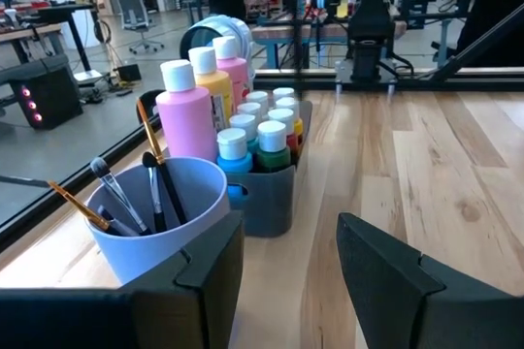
Q1. Give the end-effector-frame move to the cup at (134, 253), all three parts. No need to be exact.
A1. 0.07m left, then 0.03m down, then 0.03m forward

Q2. Along the gripper's axis, how far is the brush at (100, 169) ahead of the jaws? No need to be exact.
A2. about 0.06m

Q3. lateral/vertical alignment correction for the brush at (100, 169)
No need to be exact.
A3. 0.10m left, then 0.00m up

